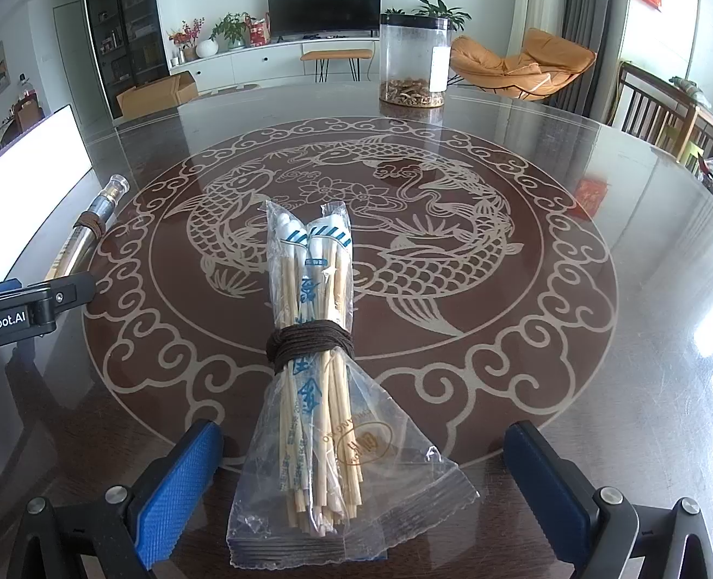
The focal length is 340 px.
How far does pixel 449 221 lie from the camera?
196 millimetres

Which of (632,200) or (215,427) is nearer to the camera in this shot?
(215,427)

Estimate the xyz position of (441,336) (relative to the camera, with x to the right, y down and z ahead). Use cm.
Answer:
(3.7, 2.0, 14.0)

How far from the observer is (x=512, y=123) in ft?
1.12

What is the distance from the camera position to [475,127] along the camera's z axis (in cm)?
31.8

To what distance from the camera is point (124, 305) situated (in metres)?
0.16

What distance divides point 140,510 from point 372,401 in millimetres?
71

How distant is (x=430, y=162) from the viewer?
251 millimetres

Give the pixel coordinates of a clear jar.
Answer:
[413, 60]

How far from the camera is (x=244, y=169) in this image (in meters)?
0.25

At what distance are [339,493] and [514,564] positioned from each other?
0.07 metres

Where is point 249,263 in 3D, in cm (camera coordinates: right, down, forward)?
(-5.7, -1.5, 17.3)

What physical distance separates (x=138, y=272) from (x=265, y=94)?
14.73 inches

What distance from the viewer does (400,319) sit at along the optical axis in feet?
0.48

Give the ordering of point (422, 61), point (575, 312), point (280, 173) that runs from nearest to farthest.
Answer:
point (575, 312) → point (280, 173) → point (422, 61)

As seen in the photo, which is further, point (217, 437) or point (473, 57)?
point (473, 57)

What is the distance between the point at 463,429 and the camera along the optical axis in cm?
11.1

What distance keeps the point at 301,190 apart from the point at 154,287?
115mm

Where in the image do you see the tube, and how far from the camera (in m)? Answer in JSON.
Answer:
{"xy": [88, 231], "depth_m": 0.186}
